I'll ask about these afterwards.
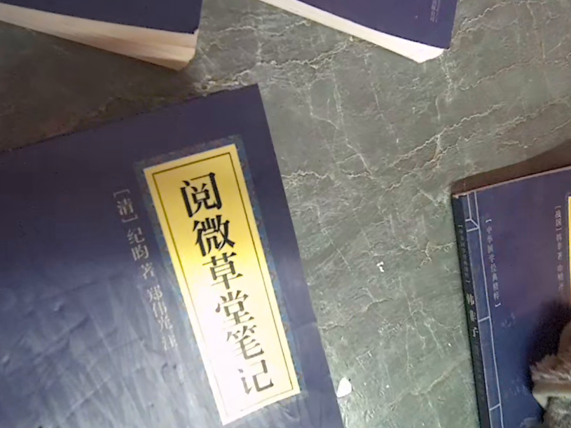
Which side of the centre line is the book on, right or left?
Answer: Left.
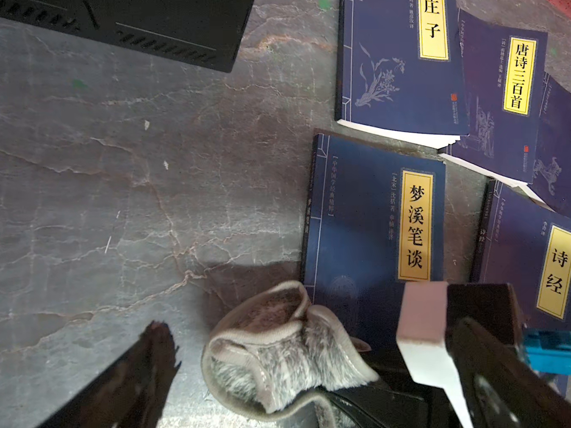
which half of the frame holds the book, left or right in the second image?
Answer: Right.
